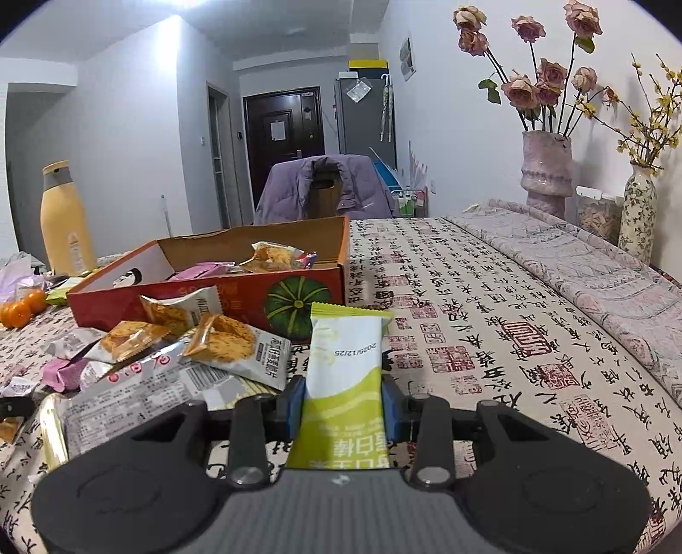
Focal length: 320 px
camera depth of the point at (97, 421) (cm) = 15
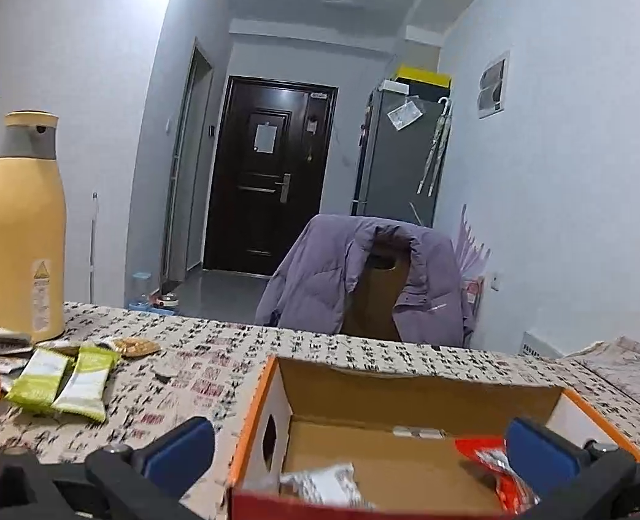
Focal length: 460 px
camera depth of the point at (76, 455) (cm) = 33
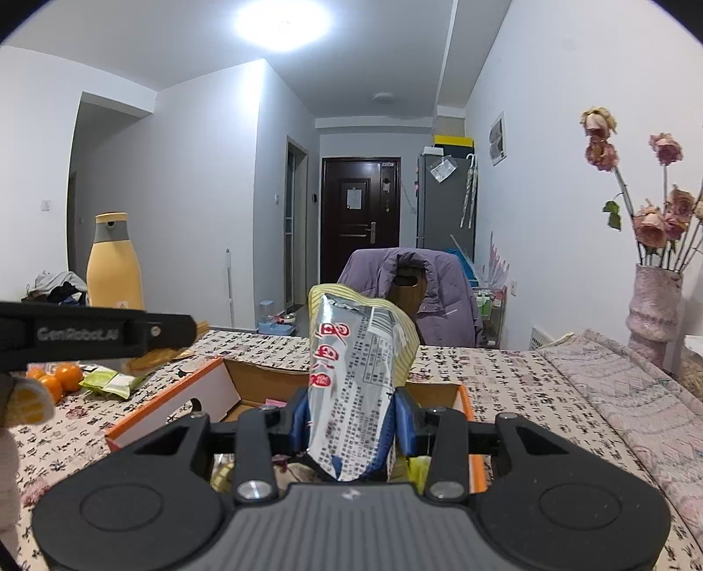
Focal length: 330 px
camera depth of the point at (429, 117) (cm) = 380
